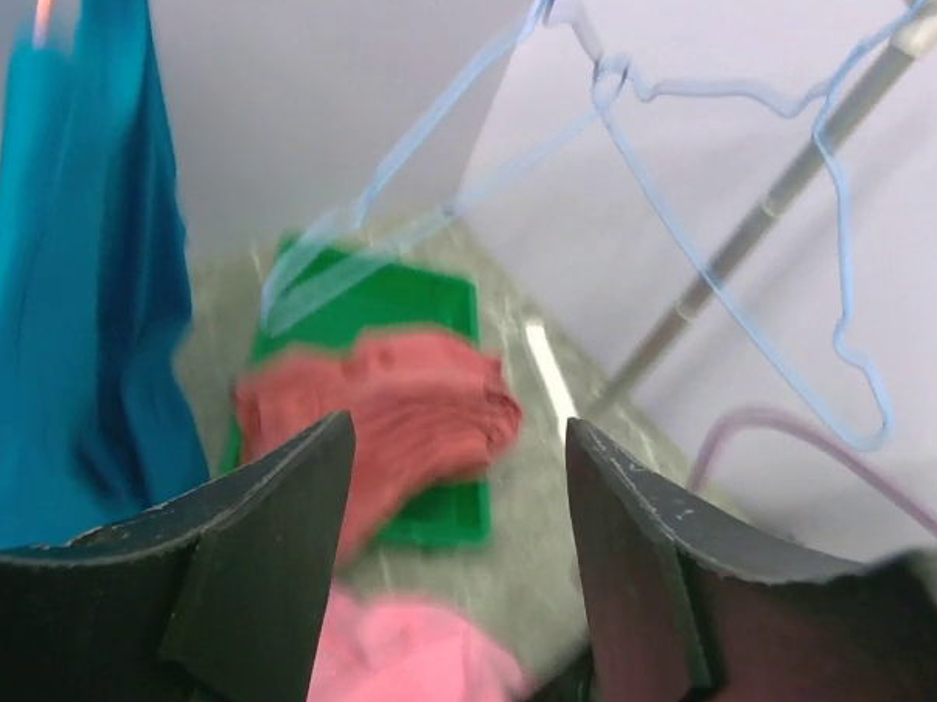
Prompt: Please say if the pink cloth near (400, 662) is on the left or right of the tool.
Response: left

Prompt: In the direction the gripper is pointing, how far off is the pink cloth near (400, 662), in inches?
Response: 1.2

